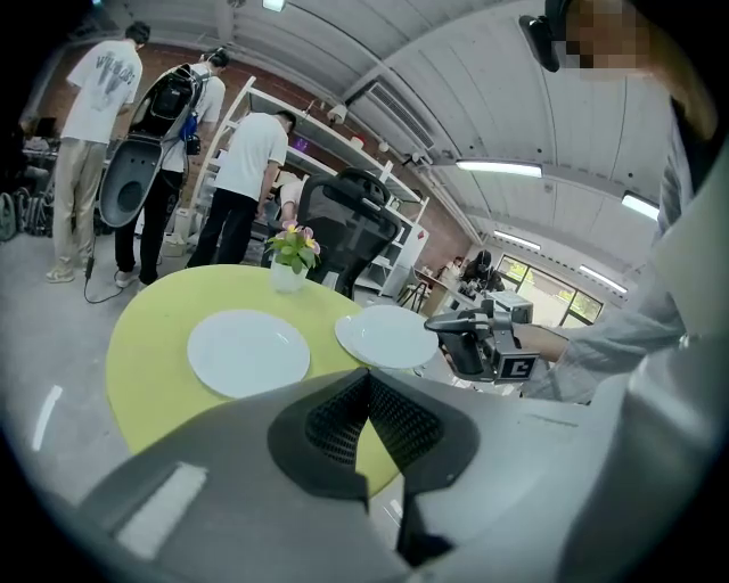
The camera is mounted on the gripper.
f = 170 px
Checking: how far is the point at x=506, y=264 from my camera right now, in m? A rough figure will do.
4.43 metres
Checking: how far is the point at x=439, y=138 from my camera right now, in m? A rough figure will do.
2.08 metres
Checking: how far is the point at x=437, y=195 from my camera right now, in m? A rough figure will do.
3.46 metres
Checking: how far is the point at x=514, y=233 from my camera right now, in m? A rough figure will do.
3.63 metres
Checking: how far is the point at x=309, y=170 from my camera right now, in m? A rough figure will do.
1.95 metres
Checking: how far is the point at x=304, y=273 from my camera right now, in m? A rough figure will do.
0.37 metres
